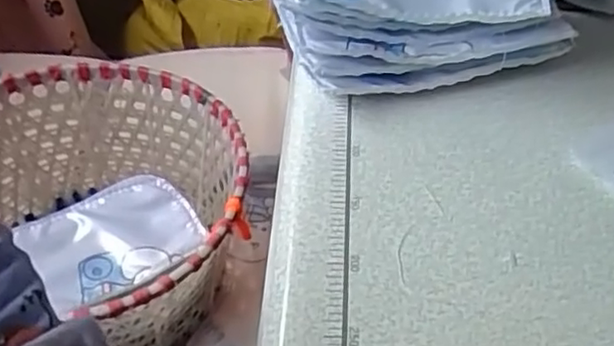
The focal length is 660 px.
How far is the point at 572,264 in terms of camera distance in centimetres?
39.2

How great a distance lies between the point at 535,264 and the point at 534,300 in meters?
0.027

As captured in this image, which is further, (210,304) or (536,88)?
(210,304)

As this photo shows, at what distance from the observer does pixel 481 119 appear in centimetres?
49.8

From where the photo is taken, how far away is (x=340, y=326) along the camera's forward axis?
37.1cm

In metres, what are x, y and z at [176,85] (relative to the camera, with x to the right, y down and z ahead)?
(-0.176, -0.120, 0.931)

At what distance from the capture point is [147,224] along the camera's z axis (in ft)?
2.645

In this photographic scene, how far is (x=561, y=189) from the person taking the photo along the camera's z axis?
0.436 m

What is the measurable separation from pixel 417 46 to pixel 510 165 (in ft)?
0.394

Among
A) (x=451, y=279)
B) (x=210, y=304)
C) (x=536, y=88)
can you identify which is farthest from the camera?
(x=210, y=304)

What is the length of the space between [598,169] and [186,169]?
677 millimetres

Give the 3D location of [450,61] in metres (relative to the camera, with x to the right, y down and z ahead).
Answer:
(0.112, -0.085, 0.502)

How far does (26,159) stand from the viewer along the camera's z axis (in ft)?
3.242

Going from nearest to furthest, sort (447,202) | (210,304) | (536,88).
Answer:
(447,202)
(536,88)
(210,304)

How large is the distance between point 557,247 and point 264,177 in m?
0.701

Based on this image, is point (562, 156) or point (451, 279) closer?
point (451, 279)

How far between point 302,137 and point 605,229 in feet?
0.714

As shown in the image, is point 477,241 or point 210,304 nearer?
point 477,241

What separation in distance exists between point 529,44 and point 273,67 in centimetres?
79.7

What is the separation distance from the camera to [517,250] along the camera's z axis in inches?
15.82

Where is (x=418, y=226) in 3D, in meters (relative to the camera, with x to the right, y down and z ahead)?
(0.073, 0.034, 0.420)

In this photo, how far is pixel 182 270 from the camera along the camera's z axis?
708 mm

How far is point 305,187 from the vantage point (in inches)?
17.77
